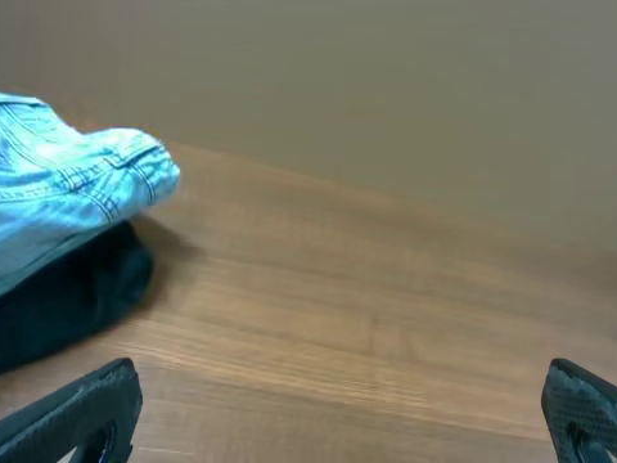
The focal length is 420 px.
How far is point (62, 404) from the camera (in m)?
0.071
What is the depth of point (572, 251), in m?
0.653
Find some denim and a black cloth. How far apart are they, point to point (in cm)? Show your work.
Denim: at (37, 184), depth ~ 26.2 cm
Black cloth: at (82, 291), depth ~ 27.9 cm
Offset in the image plane ~ 7.2 cm
Depth offset = 27.9 - 26.2 = 1.7 cm
Distance = sqrt(offset in the image plane**2 + depth offset**2) = sqrt(7.2**2 + 1.7**2) = 7.4 cm
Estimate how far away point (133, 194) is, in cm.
30.7
